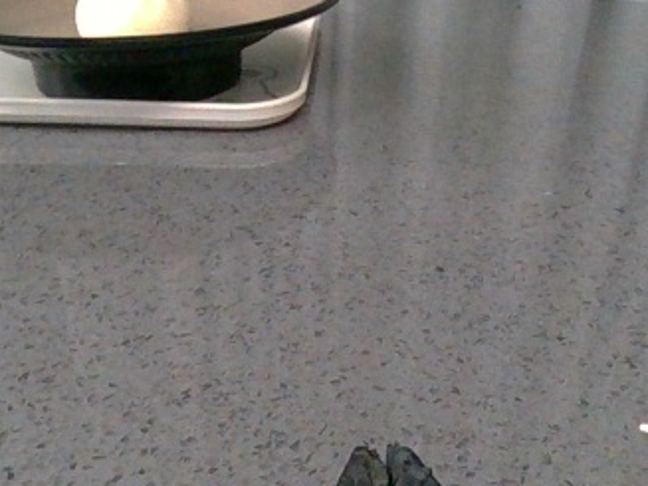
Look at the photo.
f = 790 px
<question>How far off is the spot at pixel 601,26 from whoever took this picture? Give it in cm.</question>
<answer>61.2</answer>
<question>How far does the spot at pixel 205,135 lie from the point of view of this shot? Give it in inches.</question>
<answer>15.0</answer>
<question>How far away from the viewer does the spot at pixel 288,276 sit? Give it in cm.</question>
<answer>26.8</answer>
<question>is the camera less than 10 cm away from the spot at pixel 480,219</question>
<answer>no</answer>
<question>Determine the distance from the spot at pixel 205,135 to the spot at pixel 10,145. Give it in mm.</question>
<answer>90</answer>
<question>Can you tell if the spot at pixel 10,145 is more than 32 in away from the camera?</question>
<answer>no</answer>
